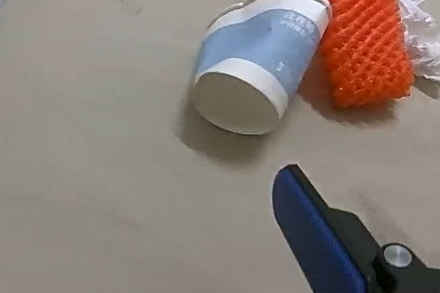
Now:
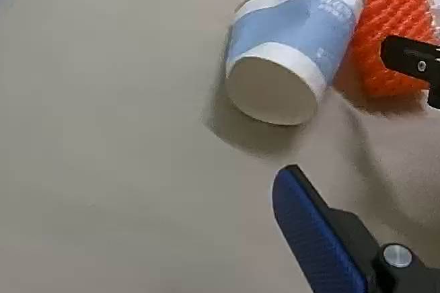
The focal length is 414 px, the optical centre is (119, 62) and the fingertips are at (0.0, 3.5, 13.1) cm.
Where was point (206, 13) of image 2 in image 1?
[182, 29]
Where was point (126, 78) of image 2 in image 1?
[103, 93]
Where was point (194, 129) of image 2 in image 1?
[166, 140]
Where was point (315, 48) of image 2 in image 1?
[275, 62]
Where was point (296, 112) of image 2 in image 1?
[260, 122]
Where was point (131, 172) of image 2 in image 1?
[107, 180]
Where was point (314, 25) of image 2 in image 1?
[275, 40]
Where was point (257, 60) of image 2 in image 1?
[219, 75]
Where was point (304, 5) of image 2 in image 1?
[267, 22]
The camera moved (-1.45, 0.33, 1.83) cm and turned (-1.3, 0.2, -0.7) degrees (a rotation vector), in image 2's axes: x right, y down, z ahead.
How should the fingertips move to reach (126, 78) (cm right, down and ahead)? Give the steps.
In image 1: (103, 93)
Lens distortion: small
Without the rotation = (103, 93) rotated by (1.3, -0.2, 0.7) degrees = (101, 83)
Shift in x = 101 - 126 = -25 px
Pixels from centre = 101 - 119 = -18 px
Depth = (focal length * move right - pixels from centre * move ahead) / shift = (414 * (-1.45) - (-18) * 1.83) / (-25) = (-600.3 - (-32.94)) / (-25) = -567.36 / (-25) = 22.7 cm
Right of the camera = (x - centre x) * depth / focal length = (126 - 119) * 22.7 / 414 = 0.4 cm
Down from the camera = (y - centre y) * depth / focal length = (78 - 62) * 22.7 / 414 = 0.9 cm
From the fingertips = (right, down, depth) - fingertips = (0.4, 0.9, 22.7) - (0.0, 3.5, 13.1) = (0.4, -2.6, 9.6) cm
Would closing now pinch that exact spot? no
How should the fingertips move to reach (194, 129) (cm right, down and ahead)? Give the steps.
In image 1: (166, 140)
Lens distortion: small
Without the rotation = (166, 140) rotated by (1.3, -0.2, 0.7) degrees = (163, 131)
Shift in x = 163 - 194 = -31 px
Pixels from centre = 163 - 119 = 44 px
Depth = (focal length * move right - pixels from centre * move ahead) / shift = (414 * (-1.45) - 44 * 1.83) / (-31) = (-600.3 - 80.52) / (-31) = -680.82 / (-31) = 22.0 cm
Right of the camera = (x - centre x) * depth / focal length = (194 - 119) * 22.0 / 414 = 4.0 cm
Down from the camera = (y - centre y) * depth / focal length = (129 - 62) * 22.0 / 414 = 3.6 cm
From the fingertips = (right, down, depth) - fingertips = (4.0, 3.6, 22.0) - (0.0, 3.5, 13.1) = (4.0, 0.1, 8.9) cm
Would closing now pinch that exact spot? no
